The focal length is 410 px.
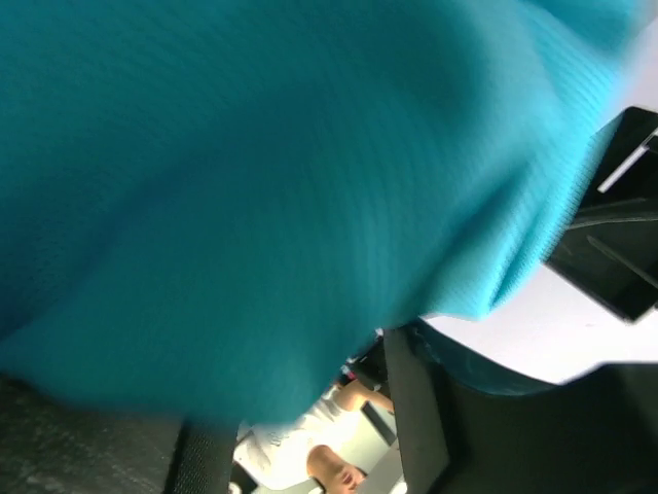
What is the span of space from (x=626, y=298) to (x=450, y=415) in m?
0.179

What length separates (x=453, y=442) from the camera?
0.071 m

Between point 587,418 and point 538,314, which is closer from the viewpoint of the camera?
point 587,418

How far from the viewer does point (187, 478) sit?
0.075 metres

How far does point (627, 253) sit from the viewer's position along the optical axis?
0.647 feet

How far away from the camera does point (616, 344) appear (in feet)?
2.421

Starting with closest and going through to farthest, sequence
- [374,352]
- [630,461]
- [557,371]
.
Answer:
[630,461] → [374,352] → [557,371]

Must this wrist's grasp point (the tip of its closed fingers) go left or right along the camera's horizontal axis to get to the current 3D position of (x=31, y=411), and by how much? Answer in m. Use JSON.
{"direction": "left", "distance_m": 0.026}

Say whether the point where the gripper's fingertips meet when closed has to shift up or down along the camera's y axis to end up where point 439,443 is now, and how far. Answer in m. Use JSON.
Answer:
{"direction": "down", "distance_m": 0.020}

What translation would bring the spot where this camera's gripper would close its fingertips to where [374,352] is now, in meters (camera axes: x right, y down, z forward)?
(0.073, 0.144, 0.485)

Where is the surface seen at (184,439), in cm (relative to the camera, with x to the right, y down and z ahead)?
(-2.6, 3.4, 7.2)

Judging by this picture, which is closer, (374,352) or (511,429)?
(511,429)

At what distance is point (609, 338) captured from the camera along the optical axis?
2.435ft

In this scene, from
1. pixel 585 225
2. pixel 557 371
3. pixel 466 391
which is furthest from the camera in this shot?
pixel 557 371

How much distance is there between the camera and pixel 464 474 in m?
0.069

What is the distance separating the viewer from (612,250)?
197mm

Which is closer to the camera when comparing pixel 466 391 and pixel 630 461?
pixel 630 461

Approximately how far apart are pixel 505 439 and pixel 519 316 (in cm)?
83.9

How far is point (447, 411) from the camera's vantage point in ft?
0.244

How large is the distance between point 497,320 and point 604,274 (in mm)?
670

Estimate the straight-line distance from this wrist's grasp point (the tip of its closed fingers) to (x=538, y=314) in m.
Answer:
0.772

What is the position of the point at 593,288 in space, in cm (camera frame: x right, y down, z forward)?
(13.4, 2.0, 20.3)

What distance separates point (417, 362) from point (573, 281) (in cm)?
14.9

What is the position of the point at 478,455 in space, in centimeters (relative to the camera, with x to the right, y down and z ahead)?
(2.3, 3.2, 6.2)

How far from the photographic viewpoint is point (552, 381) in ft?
2.558

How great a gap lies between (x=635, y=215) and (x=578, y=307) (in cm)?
67.2

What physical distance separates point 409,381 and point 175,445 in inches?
2.35
